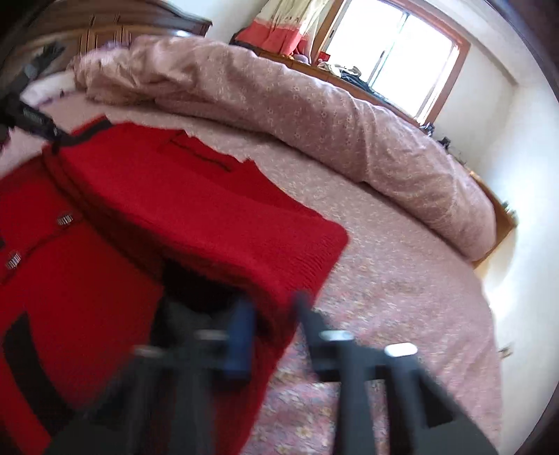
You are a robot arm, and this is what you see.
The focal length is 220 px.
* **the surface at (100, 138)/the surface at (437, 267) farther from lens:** the surface at (437, 267)
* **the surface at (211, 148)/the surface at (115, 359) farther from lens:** the surface at (211, 148)
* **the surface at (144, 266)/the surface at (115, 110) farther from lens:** the surface at (115, 110)
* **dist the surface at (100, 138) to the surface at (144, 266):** 0.228 m
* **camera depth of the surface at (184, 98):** 0.355 m
